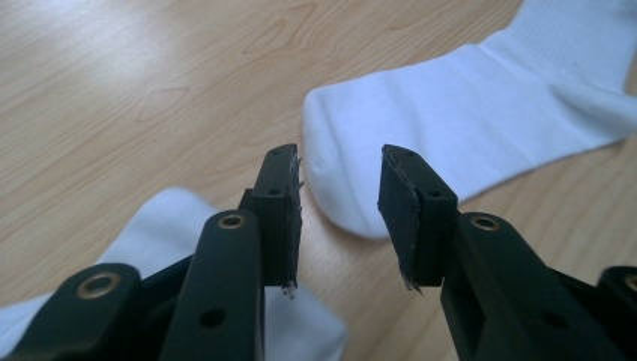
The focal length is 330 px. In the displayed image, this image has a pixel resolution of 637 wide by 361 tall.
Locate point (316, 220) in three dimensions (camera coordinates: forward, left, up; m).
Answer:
(0.145, 0.001, -0.017)

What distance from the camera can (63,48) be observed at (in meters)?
0.18

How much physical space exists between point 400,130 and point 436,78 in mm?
44

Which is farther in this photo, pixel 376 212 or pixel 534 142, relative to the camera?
pixel 534 142

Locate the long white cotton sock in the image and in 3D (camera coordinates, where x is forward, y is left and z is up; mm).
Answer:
(481, 119), at (173, -87, 33)

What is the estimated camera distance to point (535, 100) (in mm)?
180

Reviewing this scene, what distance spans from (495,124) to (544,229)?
0.06 m

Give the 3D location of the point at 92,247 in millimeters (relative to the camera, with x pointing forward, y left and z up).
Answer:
(136, 95, -28)

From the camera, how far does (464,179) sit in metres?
0.16

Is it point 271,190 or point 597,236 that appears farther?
point 597,236

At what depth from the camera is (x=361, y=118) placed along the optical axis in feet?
0.56

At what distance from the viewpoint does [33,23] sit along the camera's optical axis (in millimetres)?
190

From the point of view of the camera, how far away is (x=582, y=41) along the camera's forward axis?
0.20 m

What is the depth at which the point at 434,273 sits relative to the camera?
8.4cm

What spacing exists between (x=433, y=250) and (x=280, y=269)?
0.04 metres

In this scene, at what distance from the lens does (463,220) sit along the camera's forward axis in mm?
76

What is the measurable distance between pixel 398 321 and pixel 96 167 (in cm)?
15.1
